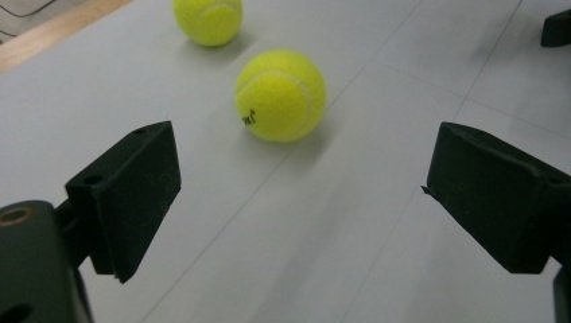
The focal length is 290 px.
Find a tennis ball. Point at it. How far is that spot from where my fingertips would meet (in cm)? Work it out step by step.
Where the fingertips would meet: pixel (298, 148), depth ~ 10.8 cm
Tennis ball: pixel (280, 82), depth ~ 18.5 cm
Ahead = object depth - fingertip depth = 18.5 - 10.8 = 7.7 cm
Right of the fingertips ~ -0.7 cm
Down from the fingertips ~ -4.5 cm
Straight-line distance = sqrt(ahead**2 + right**2 + down**2) = sqrt(7.7**2 + (-0.7)**2 + (-4.5)**2) = 8.9 cm
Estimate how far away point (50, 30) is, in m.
0.377
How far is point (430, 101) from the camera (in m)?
0.254
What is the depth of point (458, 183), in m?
0.083
